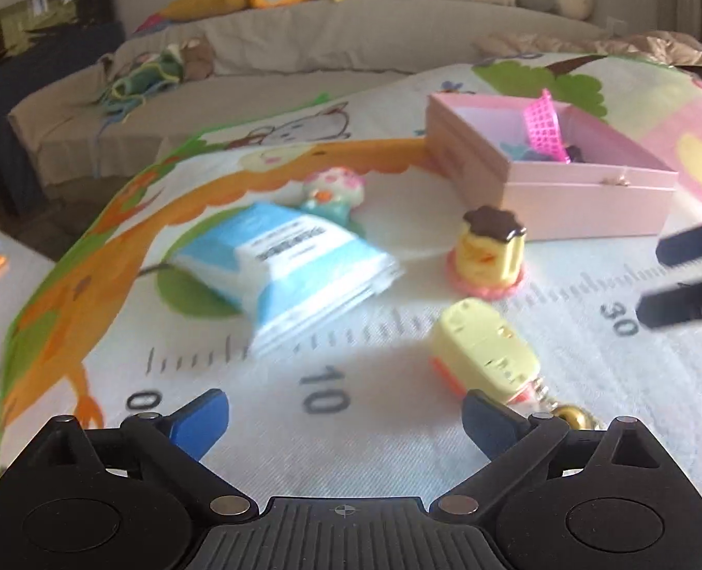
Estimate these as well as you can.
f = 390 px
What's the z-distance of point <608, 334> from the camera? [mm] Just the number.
208
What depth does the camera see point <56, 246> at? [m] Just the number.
1.019
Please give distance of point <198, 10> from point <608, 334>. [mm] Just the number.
1784
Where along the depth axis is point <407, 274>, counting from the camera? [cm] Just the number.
25.7
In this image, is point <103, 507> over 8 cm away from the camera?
Nope.
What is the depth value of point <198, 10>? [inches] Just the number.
49.1
